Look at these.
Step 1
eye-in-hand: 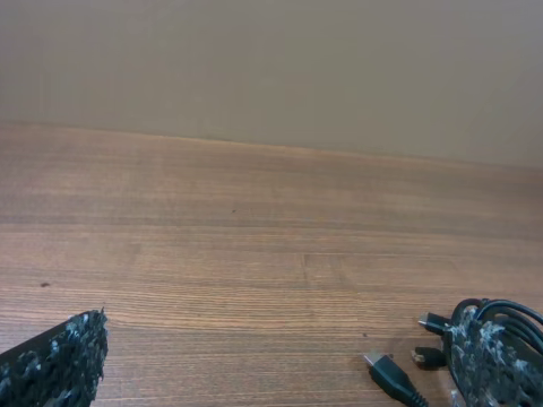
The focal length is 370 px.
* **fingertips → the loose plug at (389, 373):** 8 inches
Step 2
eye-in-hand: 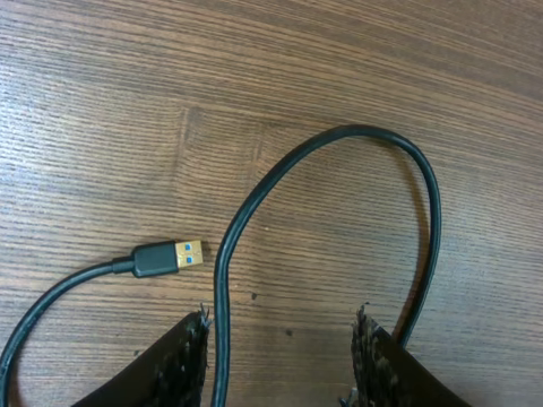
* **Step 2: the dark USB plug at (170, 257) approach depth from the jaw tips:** 3 inches
